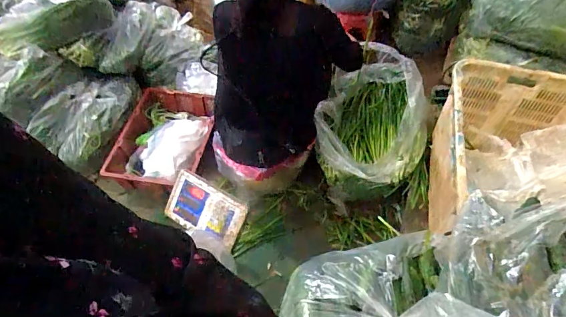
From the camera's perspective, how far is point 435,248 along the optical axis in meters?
0.831

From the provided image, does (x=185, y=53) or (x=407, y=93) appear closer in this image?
(x=407, y=93)

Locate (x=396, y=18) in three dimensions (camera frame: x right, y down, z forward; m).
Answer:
(0.588, -0.727, 1.978)

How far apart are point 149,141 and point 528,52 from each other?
1.594 meters

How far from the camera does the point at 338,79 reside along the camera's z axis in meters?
1.506

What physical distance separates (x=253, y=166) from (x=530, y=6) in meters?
1.202

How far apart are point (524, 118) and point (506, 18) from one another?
42.1cm

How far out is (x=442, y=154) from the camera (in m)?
1.289

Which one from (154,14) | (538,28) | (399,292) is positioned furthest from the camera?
(154,14)

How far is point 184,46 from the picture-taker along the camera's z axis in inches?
67.88

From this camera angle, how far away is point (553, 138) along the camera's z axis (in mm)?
1160

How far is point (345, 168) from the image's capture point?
1323 mm

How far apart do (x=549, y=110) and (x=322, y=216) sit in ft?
2.891

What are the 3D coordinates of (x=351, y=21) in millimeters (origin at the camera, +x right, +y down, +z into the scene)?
(362, -726, 2014)

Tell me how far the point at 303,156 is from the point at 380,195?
1.061 ft

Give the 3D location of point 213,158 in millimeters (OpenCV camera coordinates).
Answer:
(-267, 1, 1457)

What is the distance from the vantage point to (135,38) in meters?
1.607

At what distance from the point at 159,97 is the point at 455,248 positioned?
4.566 ft

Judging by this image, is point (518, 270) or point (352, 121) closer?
point (518, 270)

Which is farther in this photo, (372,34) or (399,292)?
(372,34)

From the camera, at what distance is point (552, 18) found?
56.04 inches

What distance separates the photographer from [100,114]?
5.099 feet

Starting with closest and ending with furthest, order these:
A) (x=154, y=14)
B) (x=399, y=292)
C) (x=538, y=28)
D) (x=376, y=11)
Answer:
(x=399, y=292), (x=538, y=28), (x=154, y=14), (x=376, y=11)
